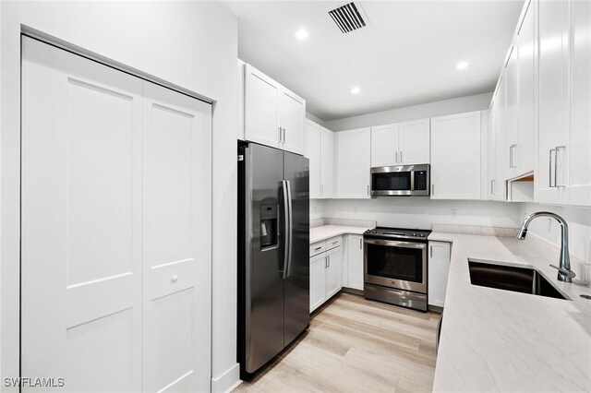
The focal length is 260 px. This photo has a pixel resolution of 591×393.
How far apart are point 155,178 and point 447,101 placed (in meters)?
3.84

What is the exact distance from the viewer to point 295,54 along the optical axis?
2473mm

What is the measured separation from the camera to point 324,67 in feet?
8.92

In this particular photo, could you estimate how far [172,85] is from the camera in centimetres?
153

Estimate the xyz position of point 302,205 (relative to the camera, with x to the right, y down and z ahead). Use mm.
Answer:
(68, 86, 2508)

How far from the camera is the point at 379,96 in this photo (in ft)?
11.4

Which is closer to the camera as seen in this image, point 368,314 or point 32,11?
point 32,11

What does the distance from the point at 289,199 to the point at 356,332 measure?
1.62 m

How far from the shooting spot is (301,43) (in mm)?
2295

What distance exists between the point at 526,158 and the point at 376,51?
5.32 feet

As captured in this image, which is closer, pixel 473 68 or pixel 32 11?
pixel 32 11

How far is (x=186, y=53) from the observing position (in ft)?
5.24

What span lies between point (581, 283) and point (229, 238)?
82.2 inches

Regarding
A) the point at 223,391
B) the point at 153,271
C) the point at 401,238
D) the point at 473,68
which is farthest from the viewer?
the point at 401,238

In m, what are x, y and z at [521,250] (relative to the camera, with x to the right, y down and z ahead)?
(2.03, 0.49, 2.31)

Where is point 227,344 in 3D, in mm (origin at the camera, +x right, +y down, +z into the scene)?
(-494, 1078, 1869)

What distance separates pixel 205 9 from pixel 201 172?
1.09 meters

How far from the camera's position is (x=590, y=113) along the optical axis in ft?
2.36

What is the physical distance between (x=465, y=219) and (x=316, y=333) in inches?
99.4

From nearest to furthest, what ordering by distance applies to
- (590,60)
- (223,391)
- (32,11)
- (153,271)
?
(590,60) → (32,11) → (153,271) → (223,391)

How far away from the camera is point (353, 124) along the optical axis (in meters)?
4.38

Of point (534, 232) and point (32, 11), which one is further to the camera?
point (534, 232)

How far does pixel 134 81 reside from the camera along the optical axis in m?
1.37
